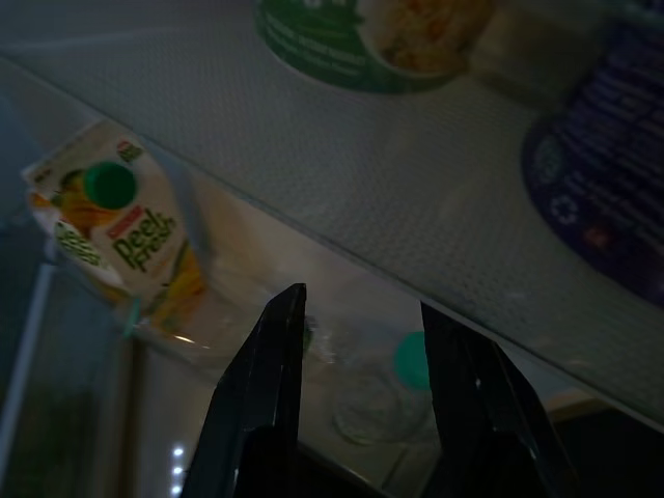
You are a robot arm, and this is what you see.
Operator: How far does point (435, 360) lie from the point of view of this shot?
Robot: 3.5 inches
Operator: Please compute the straight-line distance between point (500, 395) and point (435, 360).
Robot: 0.8 inches
Operator: Compute the depth of point (277, 348) in camera coordinates.
Robot: 3.2 inches
Operator: Checking: how far is point (247, 422) from my camera right now?
Robot: 2.7 inches
Operator: depth of point (500, 395)
Robot: 2.8 inches
Operator: What's the spatial distance between point (247, 422) and point (499, 411)?
Robot: 1.6 inches
Operator: How far does point (282, 358) lie from the point of view of this shot?
Robot: 3.1 inches
Operator: Give the depth of point (499, 411) relative to the camera.
Robot: 2.7 inches
